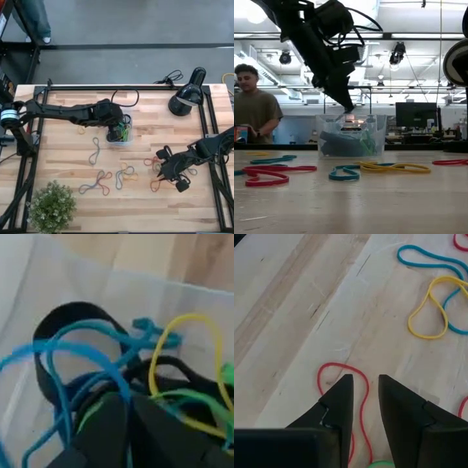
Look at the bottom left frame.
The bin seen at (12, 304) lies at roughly 0.245 meters from the camera.
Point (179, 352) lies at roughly 0.222 meters from the camera.
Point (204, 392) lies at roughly 0.181 meters from the camera.
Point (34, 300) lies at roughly 0.244 meters from the camera.
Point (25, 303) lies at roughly 0.244 meters from the camera.
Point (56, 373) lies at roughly 0.197 meters from the camera.
